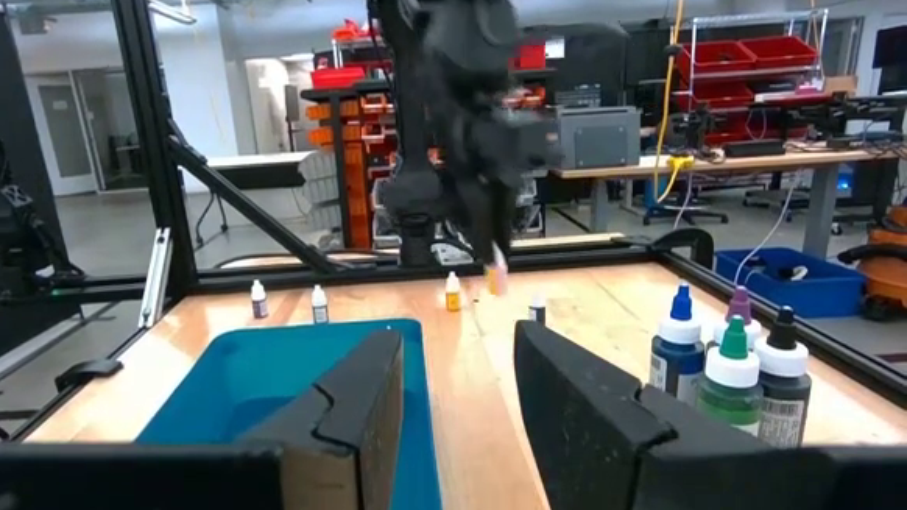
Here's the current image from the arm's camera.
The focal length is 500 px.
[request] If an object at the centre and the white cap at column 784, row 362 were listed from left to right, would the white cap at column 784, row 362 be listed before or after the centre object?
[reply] After.
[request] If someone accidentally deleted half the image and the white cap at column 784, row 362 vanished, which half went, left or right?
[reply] Right.
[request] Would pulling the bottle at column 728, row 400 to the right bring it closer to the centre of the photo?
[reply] No.
